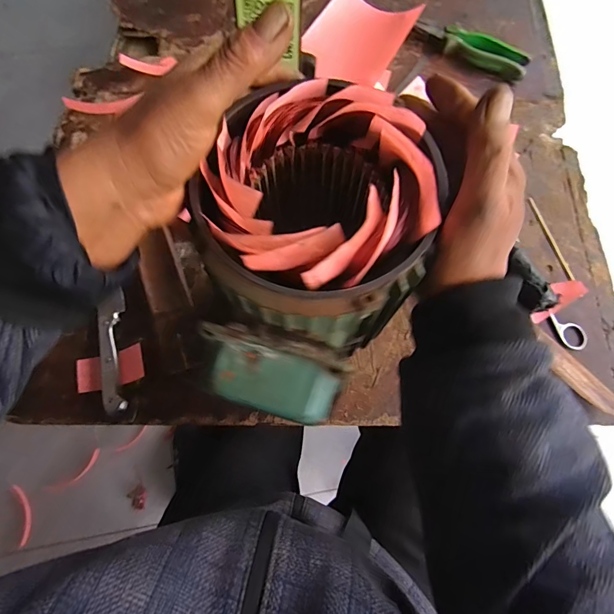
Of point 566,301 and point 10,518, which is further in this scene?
point 10,518

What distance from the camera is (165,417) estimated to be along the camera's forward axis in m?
0.443

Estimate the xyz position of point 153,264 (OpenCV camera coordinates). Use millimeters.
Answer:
(-185, -51, 469)

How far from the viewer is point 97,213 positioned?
220 millimetres

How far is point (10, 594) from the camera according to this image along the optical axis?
0.684 feet

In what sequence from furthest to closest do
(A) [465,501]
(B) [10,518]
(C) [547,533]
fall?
(B) [10,518], (A) [465,501], (C) [547,533]

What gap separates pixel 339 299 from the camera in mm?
239

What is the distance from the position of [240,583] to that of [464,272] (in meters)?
0.232

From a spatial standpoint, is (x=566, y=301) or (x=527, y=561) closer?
(x=527, y=561)

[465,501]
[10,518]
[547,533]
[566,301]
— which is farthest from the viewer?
[10,518]

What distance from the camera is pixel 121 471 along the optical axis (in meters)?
0.971

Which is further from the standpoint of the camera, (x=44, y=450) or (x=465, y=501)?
(x=44, y=450)

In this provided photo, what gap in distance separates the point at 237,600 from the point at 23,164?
0.267 m

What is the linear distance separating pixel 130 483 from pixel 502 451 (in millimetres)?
990

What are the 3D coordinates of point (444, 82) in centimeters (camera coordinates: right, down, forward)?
(9.4, -15.4, 26.8)

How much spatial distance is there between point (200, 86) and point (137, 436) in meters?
0.963

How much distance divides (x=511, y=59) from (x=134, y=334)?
0.656m

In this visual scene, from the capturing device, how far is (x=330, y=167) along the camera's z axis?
32.1 cm

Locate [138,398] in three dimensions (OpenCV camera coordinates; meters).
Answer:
(-0.191, 0.103, 0.442)

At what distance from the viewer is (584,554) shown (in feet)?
0.719

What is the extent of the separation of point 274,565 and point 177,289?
1.042ft

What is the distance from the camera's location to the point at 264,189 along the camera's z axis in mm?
314

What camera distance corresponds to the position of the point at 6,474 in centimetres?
92.6
